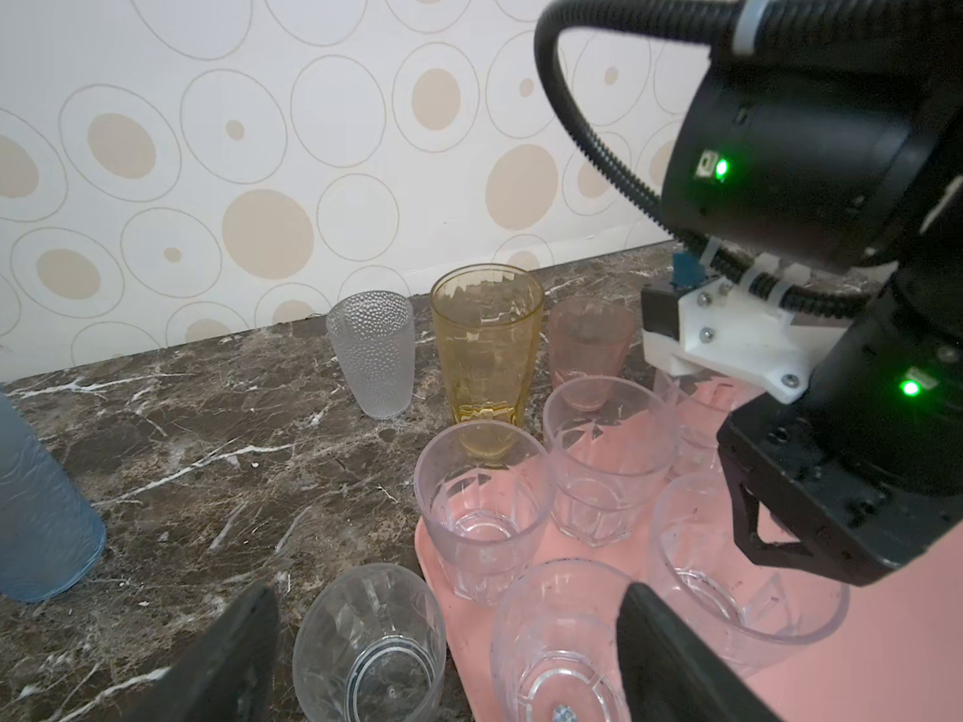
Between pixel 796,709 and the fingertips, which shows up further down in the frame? Pixel 796,709.
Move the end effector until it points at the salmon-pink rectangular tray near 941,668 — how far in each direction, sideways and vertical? Right 285 mm and down 166 mm.
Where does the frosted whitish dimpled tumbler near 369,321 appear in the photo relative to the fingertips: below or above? Above.
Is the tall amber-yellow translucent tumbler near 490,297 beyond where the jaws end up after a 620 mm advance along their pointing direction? No.
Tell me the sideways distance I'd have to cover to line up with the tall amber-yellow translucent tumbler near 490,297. Right 41 mm.
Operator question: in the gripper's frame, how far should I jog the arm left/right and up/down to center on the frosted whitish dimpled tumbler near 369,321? Left 66 mm and down 61 mm.
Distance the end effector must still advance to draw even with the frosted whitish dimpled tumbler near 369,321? 324 mm.
